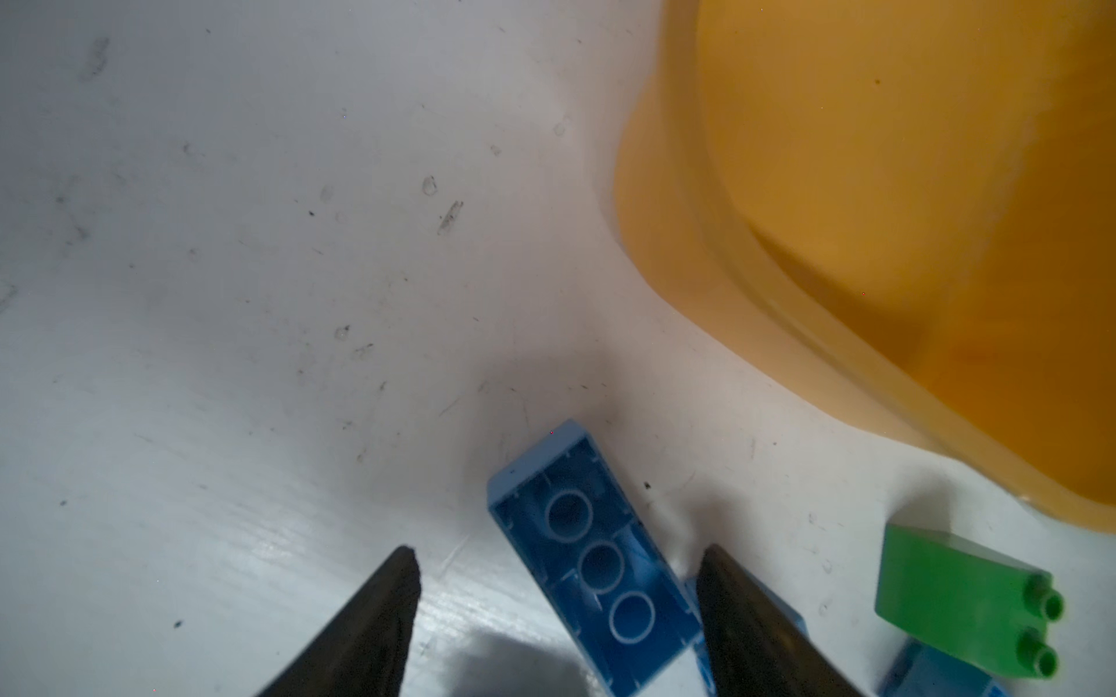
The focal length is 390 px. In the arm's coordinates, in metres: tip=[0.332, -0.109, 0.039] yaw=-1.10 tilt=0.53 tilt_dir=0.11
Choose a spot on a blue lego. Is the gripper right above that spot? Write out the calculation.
Blue lego: at (564, 514)
Going straight down, the gripper lands at: (543, 542)
Gap right in the image: about 0.006 m
Gap up in the image: about 0.006 m
Image right, in the arm's axes = (cos(yaw), sin(yaw)) = (cos(-1.10), sin(-1.10)) = (0.454, -0.891)
Image up, in the arm's axes = (-sin(yaw), cos(yaw)) = (0.891, 0.454)
Move = gap right * image right + gap up * image up = 0.006 * (0.454, -0.891) + 0.006 * (0.891, 0.454) = (0.008, -0.003) m
Goal = tip + move = (0.332, -0.109) + (0.008, -0.003) = (0.340, -0.112) m
Length of the move = sqrt(0.008^2 + (-0.003)^2) = 0.009 m
Lined up (within 0.02 m)? 0.009 < 0.02, so yes
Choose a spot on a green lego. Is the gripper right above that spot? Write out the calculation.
Green lego: at (962, 596)
Going straight down, the gripper lands at: (543, 542)
Gap right in the image: about 0.141 m
Gap up in the image: about -0.028 m
Image right, in the arm's axes = (cos(yaw), sin(yaw)) = (cos(-1.10), sin(-1.10)) = (0.454, -0.891)
Image up, in the arm's axes = (-sin(yaw), cos(yaw)) = (0.891, 0.454)
Move = gap right * image right + gap up * image up = 0.141 * (0.454, -0.891) + (-0.028) * (0.891, 0.454) = (0.039, -0.138) m
Goal = tip + move = (0.332, -0.109) + (0.039, -0.138) = (0.371, -0.247) m
Length of the move = sqrt(0.039^2 + (-0.138)^2) = 0.143 m
Lined up (within 0.02 m)? 0.143 >= 0.02, so no
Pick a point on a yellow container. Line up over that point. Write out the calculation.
Yellow container: at (866, 165)
Going straight down, the gripper lands at: (543, 542)
Gap right in the image: about 0.123 m
Gap up in the image: about 0.112 m
Image right, in the arm's axes = (cos(yaw), sin(yaw)) = (cos(-1.10), sin(-1.10)) = (0.454, -0.891)
Image up, in the arm's axes = (-sin(yaw), cos(yaw)) = (0.891, 0.454)
Move = gap right * image right + gap up * image up = 0.123 * (0.454, -0.891) + 0.112 * (0.891, 0.454) = (0.156, -0.059) m
Goal = tip + move = (0.332, -0.109) + (0.156, -0.059) = (0.488, -0.168) m
Length of the move = sqrt(0.156^2 + (-0.059)^2) = 0.167 m
Lined up already (within 0.02 m)? 0.167 >= 0.02, so no
